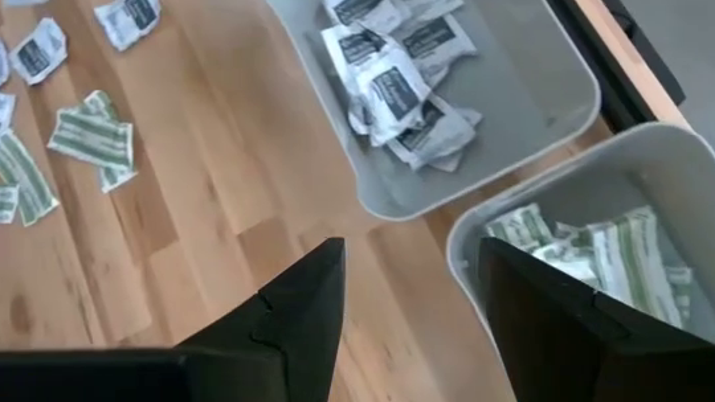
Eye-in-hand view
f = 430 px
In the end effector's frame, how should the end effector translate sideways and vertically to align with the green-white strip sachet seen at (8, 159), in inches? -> left: 13.2 / down: 2.3
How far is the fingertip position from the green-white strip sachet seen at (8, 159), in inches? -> 16.8
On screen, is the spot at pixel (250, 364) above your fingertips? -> no
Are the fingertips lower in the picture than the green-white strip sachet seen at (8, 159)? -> yes
